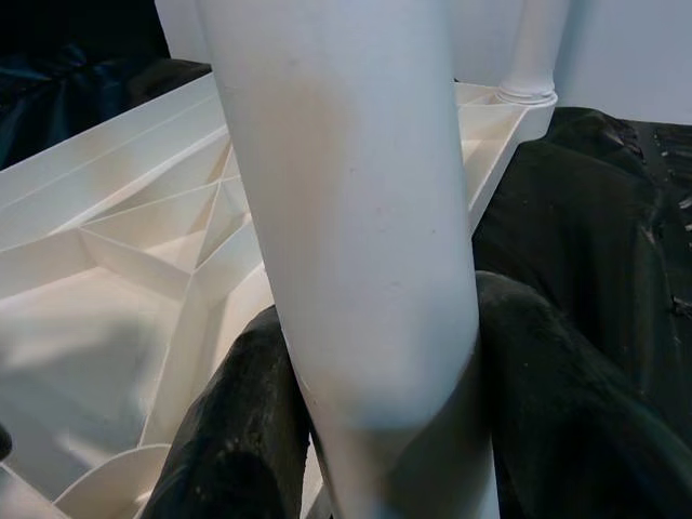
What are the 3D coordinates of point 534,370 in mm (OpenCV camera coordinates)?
(27, 17, 62)

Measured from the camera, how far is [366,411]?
0.068 meters

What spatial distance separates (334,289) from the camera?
0.200 ft

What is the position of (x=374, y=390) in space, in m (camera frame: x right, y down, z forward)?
(0.004, 0.021, 0.066)

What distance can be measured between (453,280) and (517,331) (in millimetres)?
13

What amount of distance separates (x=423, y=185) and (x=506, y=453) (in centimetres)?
4.2

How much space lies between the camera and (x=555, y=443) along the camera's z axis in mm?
57

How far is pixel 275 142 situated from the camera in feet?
0.192

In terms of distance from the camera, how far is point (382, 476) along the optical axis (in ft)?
0.235

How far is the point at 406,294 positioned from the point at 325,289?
1.1 centimetres

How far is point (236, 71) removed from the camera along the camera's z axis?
2.27 inches

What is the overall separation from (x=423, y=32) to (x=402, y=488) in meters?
0.069

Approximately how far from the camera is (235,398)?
0.061 metres

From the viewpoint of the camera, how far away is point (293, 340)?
68 mm

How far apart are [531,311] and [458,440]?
24 mm

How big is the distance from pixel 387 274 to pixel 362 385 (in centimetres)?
1.8

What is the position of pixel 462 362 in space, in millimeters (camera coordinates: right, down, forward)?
(18, 17, 70)

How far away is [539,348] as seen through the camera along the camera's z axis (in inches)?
2.47
